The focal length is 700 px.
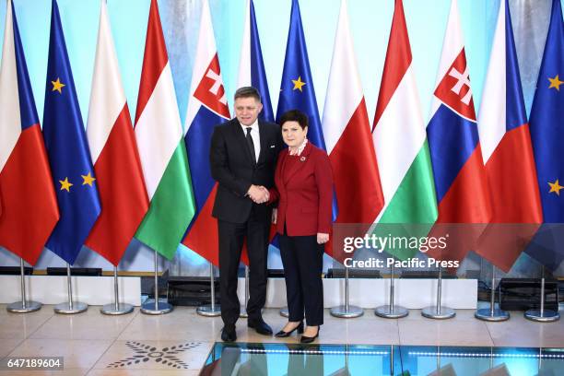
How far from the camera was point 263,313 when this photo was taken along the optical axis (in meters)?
4.75

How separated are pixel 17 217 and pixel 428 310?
2.82 metres

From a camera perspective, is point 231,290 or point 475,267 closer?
point 231,290

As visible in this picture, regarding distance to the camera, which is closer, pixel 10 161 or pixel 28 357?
pixel 28 357

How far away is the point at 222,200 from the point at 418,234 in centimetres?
136

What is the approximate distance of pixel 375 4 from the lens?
5.02 metres

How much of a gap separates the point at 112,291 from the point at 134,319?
383 mm

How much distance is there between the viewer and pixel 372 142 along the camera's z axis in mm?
4559

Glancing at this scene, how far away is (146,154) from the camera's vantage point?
15.1 ft

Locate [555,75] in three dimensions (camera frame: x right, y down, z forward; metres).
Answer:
(1.72, -0.71, 4.43)

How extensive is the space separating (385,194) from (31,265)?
8.08 ft

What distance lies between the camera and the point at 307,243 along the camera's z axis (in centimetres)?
396

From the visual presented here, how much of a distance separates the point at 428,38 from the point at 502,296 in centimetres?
187

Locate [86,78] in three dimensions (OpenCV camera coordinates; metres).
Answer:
(-1.43, -0.80, 5.13)

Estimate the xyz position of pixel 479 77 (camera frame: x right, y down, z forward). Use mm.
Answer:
(1397, -778, 4965)

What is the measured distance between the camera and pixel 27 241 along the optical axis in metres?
4.70

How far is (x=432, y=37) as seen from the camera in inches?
197

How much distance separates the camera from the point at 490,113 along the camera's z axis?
14.8 feet

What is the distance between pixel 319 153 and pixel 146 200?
1.32 m

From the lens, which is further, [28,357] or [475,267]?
[475,267]

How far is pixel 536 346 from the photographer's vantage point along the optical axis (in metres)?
4.08
